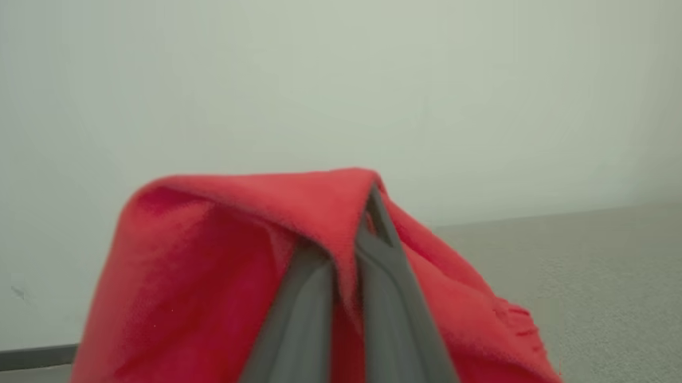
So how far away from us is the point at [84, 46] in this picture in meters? 0.592
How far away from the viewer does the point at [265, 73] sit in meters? 0.648
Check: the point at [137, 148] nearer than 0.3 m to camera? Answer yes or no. No
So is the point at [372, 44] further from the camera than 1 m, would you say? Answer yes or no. No
